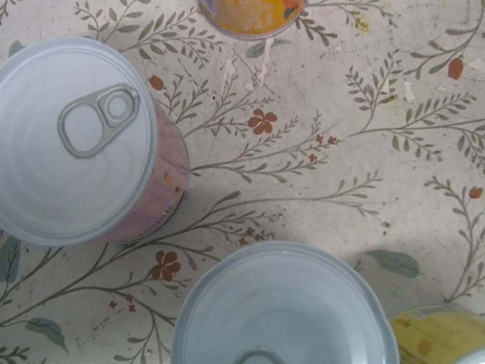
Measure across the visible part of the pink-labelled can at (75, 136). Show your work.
Actual size ≈ 7.3 cm
Edges: (70, 37), (82, 242)
Size in the image = √((82 − 70)² + (242 − 37)²) = 205 px
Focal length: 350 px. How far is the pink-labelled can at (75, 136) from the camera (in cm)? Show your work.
Distance = focal length × actual size ÷ size in the image = 350 × 7.3 ÷ 205 = 12.5 cm
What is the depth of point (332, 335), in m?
0.117
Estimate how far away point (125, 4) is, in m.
0.201
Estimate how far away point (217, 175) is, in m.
0.186
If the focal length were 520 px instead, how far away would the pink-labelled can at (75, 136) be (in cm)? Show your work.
Distance = focal length × actual size ÷ size in the image = 520 × 7.3 ÷ 205 = 18.5 cm
